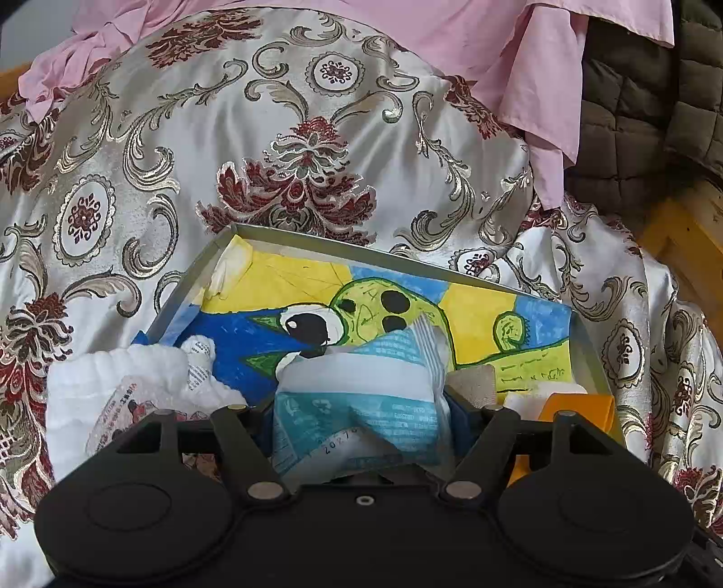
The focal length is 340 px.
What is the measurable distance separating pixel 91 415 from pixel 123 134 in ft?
0.864

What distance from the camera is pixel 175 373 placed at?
0.547 ft

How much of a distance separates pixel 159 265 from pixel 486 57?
26.09 inches

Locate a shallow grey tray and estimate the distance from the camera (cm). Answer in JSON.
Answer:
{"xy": [316, 240], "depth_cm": 29.2}

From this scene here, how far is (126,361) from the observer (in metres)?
0.148

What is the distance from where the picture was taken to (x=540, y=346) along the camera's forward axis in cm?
28.5

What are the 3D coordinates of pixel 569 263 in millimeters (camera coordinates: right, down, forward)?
(270, -65, 389)

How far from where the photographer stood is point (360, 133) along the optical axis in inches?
11.42

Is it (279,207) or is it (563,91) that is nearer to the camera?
(279,207)

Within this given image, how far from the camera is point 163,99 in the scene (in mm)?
240

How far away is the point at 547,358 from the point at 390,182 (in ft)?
0.726

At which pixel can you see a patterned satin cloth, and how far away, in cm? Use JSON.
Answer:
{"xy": [293, 145], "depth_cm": 28.5}

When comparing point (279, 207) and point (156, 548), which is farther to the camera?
point (279, 207)

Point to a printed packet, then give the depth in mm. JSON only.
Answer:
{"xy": [126, 389], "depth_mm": 136}

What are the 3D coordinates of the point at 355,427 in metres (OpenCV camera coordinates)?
(-0.004, 0.039, 0.110)

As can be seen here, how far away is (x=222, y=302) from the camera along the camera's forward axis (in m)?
0.252

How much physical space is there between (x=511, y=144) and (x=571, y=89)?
0.532 feet

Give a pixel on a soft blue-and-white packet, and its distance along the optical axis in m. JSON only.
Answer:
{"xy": [362, 398], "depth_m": 0.113}

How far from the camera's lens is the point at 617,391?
0.228 metres

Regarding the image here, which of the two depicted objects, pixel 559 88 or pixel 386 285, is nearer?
pixel 386 285

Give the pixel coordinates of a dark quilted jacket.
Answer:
[645,112]

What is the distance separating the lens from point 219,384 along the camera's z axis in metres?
0.186
